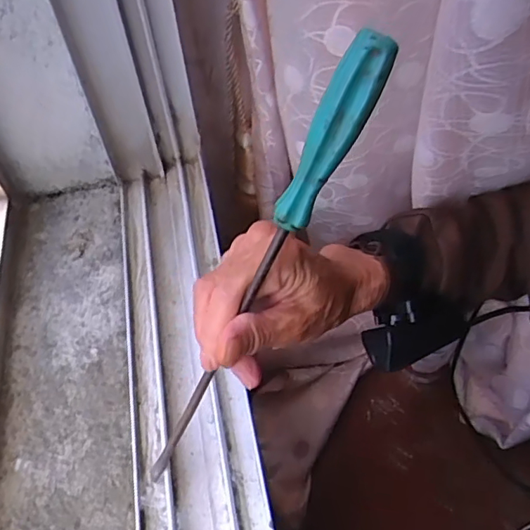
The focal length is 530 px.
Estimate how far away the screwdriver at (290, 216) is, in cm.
28.8
